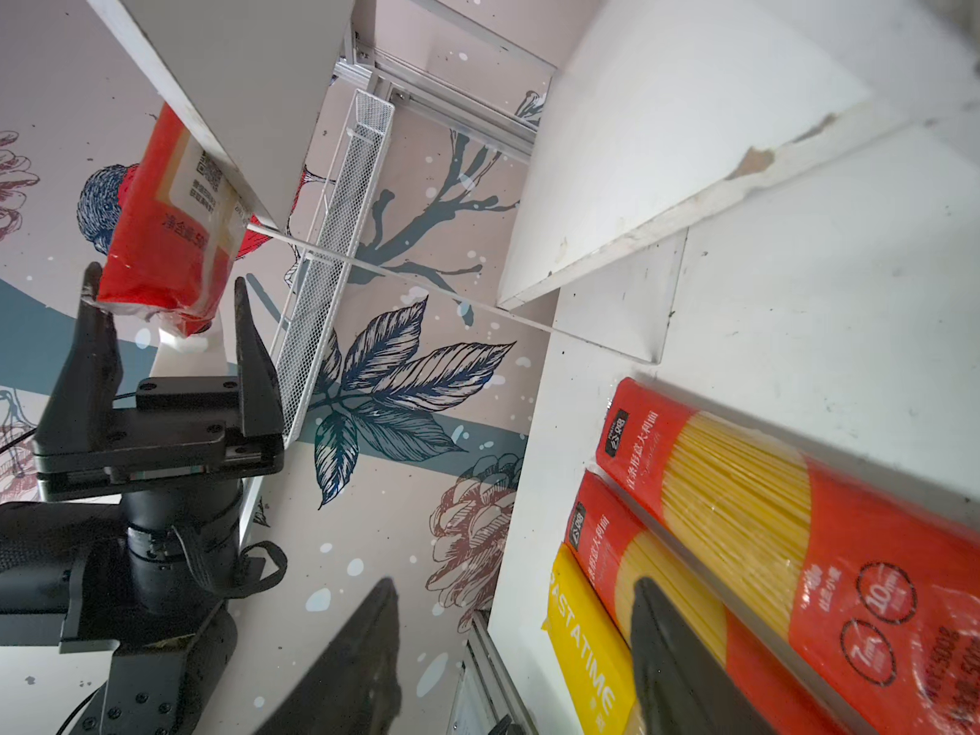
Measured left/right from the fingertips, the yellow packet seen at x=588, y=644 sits 61 millimeters to the right.
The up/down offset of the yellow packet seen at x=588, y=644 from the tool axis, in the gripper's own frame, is 252 millimeters down.
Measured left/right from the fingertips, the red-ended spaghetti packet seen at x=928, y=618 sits 153 millimeters to the right.
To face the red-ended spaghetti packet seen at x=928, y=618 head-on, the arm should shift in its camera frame down.
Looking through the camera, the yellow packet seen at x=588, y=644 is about 331 millimeters away.
